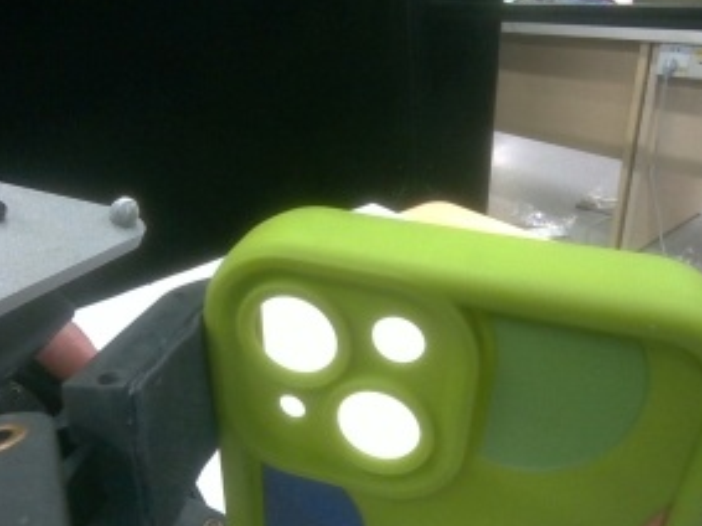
1. am i right that the surface at (236, 18) is further from camera than the surface at (135, 224)
(yes/no)
Yes
2. How much distance separates the camera from the surface at (204, 182), in centimetres? Tell me briefly.
Approximately 117.0 cm.
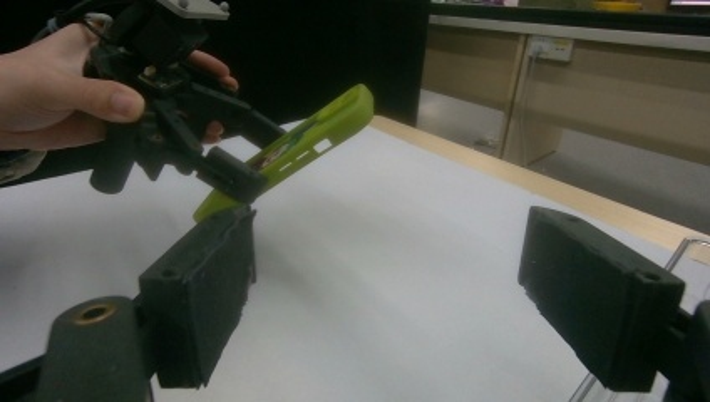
3. am i right that the surface at (596, 335) is further from camera than the surface at (320, 201)
(yes/no)
No
4. How much distance separates the camera from the surface at (339, 206), in centimetres? Tell me briefly.
Approximately 40.3 cm.
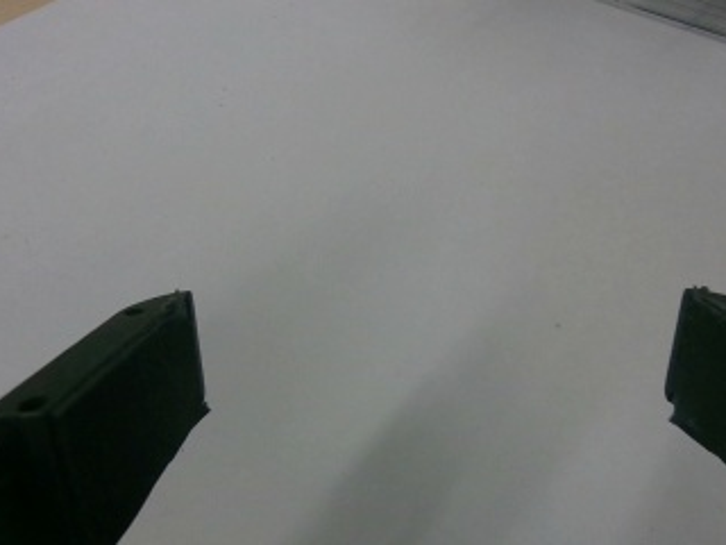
5. am i right that the surface at (64, 378) is further from camera than the surface at (182, 194)
(yes/no)
No
6. How much distance separates the camera from the surface at (348, 78), in centimetres? Tell me briefly.
Approximately 26.2 cm.
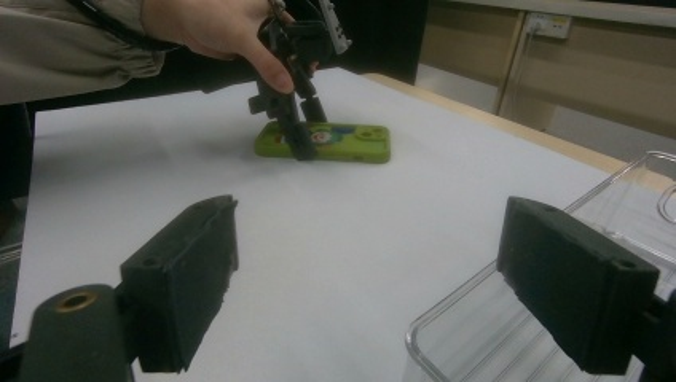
7. am i right that the surface at (378, 352) is further from camera than the surface at (345, 183)
(yes/no)
No
8. How much distance separates the camera from the surface at (80, 258), in centimetres? Tell me briefly.
Approximately 24.8 cm.
